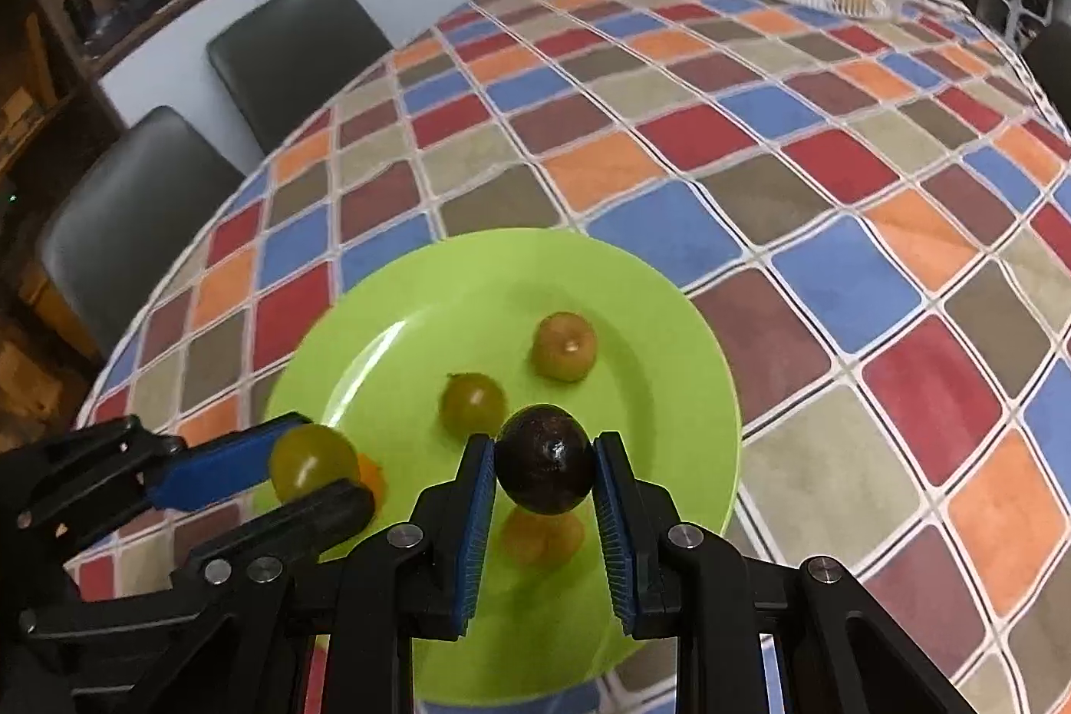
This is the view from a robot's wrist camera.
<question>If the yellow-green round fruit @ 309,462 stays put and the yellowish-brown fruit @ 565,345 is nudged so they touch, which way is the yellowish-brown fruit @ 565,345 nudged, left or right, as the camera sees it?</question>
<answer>Left.</answer>
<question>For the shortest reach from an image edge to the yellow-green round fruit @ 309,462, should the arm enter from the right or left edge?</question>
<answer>Left.</answer>
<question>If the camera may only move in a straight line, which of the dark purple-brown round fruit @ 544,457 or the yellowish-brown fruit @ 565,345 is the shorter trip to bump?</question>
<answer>The dark purple-brown round fruit.</answer>
